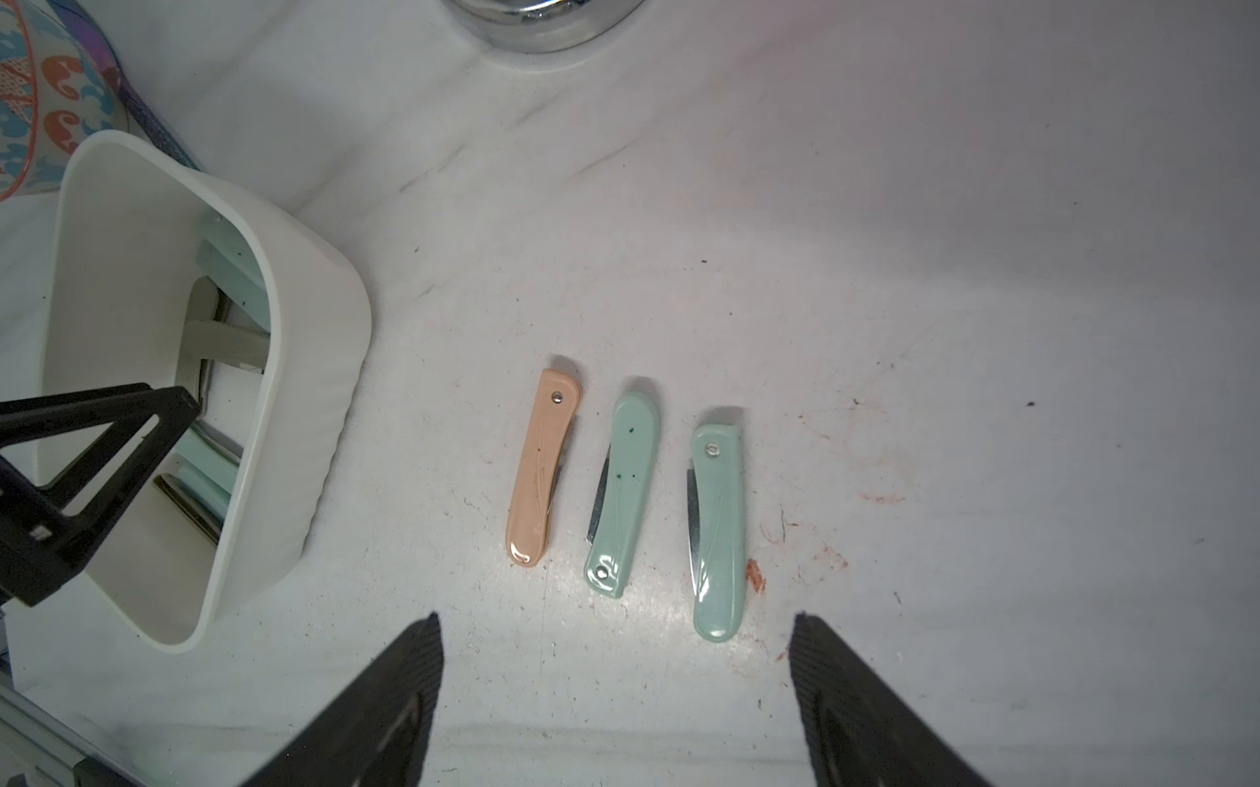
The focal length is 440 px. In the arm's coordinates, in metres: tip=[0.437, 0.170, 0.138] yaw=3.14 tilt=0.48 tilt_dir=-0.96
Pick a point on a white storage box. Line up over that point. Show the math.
White storage box: pixel (133, 206)
Spot straight below the gripper: (685, 490)
Error right in the picture ≈ -0.305 m
Error up in the picture ≈ 0.136 m
Picture right, in the arm's axes = (cos(yaw), sin(yaw)) = (cos(3.14), sin(3.14)) = (-1.000, 0.002)
Picture up, in the arm's axes = (-sin(yaw), cos(yaw)) = (-0.002, -1.000)
Move = error right × picture right + error up × picture up = -0.305 × (-1.000, 0.002) + 0.136 × (-0.002, -1.000) = (0.305, -0.137) m
Goal = tip + move = (0.437, 0.170) + (0.305, -0.137) = (0.742, 0.033) m
Distance to move = √(0.305² + (-0.137)²) = 0.334 m
Already lined up (within 0.02 m)? 0.334 ≥ 0.02, so no
